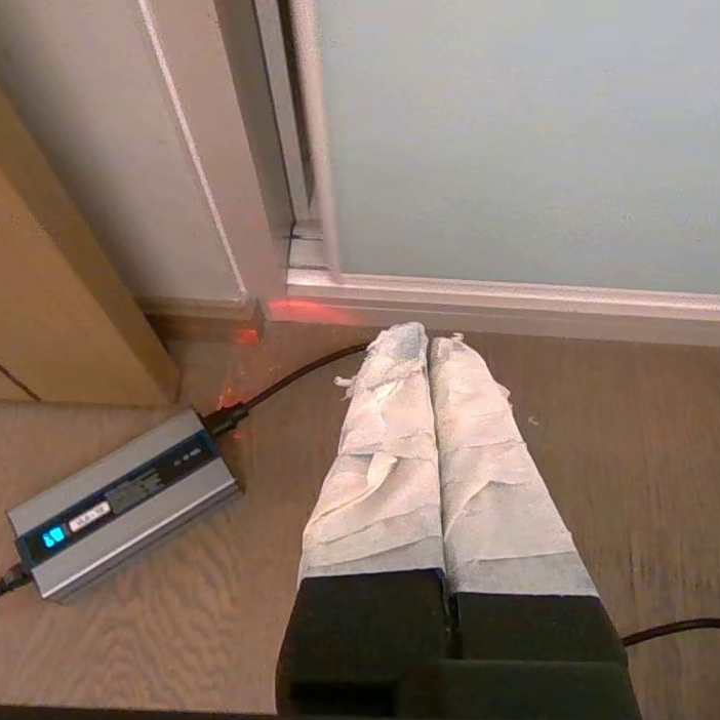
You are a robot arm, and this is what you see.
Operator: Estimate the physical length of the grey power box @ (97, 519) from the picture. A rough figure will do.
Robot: 21 centimeters
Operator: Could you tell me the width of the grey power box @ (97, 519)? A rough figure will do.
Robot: 10 centimeters
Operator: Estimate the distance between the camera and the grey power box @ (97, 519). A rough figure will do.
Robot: 66 centimeters
